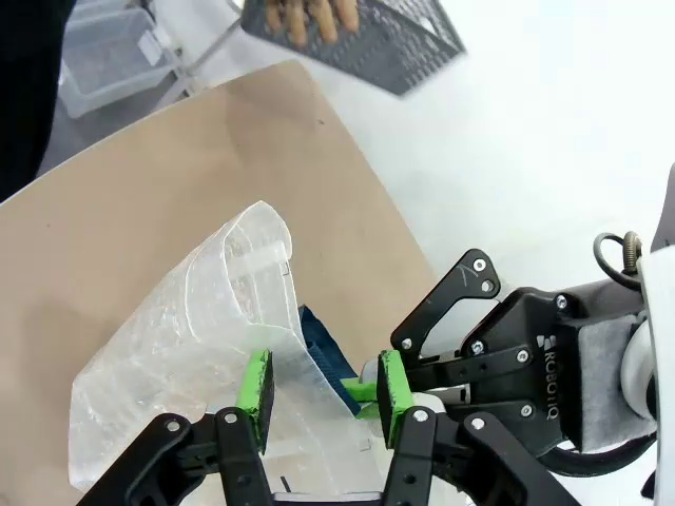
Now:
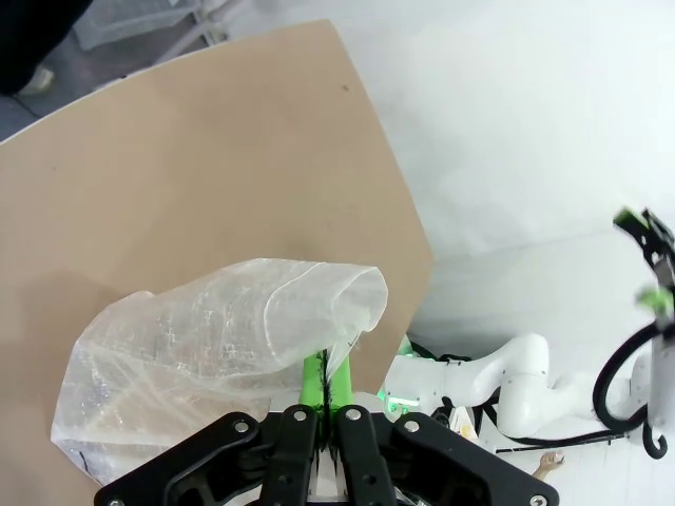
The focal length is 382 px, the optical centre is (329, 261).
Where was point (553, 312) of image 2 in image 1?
hidden
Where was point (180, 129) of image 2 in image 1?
[158, 181]
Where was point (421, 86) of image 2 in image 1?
[401, 109]
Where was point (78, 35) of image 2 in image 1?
[66, 105]
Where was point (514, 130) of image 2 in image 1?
[499, 135]
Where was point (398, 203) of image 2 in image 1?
[391, 226]
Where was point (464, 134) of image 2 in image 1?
[451, 148]
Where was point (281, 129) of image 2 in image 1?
[258, 169]
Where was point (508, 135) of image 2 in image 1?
[494, 142]
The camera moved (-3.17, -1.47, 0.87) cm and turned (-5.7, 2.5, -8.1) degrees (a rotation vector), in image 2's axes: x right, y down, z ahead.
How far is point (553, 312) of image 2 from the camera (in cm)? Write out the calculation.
In image 1: hidden, so can't triangulate
Depth by eye ≈ 131.2 cm
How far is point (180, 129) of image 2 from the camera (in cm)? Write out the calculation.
In image 1: (158, 181)
Lens distortion: too large to triangulate
Depth by eye ≈ 33.3 cm
